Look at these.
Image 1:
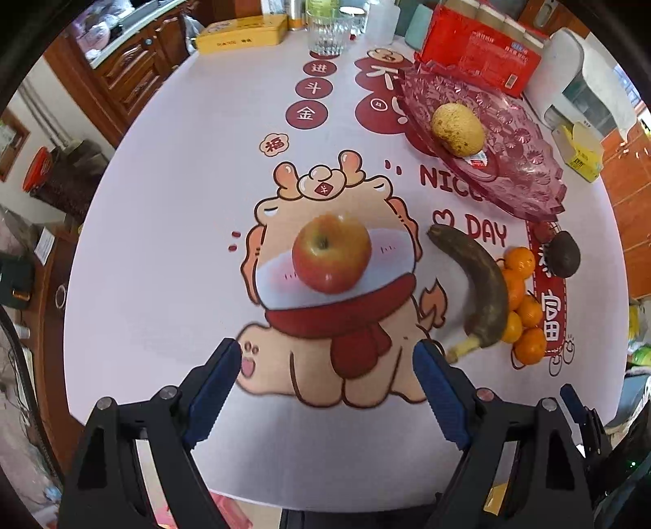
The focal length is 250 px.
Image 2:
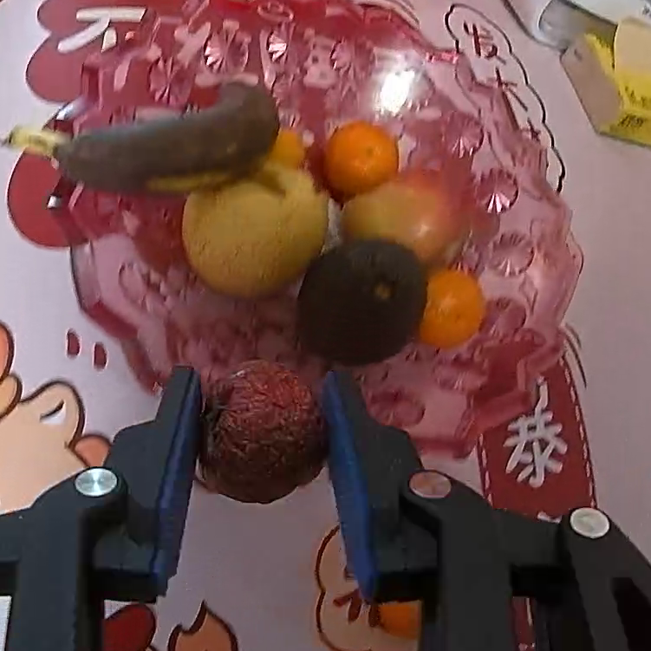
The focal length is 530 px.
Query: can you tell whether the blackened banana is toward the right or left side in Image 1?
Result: right
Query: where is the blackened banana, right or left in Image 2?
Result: left
